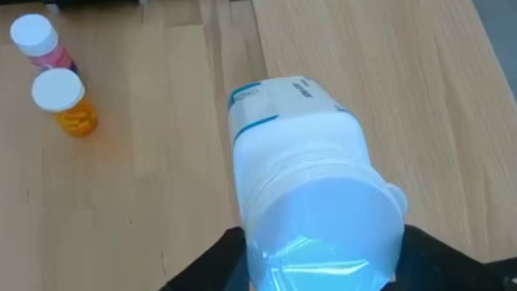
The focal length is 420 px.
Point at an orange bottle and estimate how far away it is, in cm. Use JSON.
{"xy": [58, 91], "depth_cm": 39.8}
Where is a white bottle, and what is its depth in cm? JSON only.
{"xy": [322, 210], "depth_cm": 8.5}
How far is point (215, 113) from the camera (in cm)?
47.7
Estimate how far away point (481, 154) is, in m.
0.31
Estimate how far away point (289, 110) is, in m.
0.11
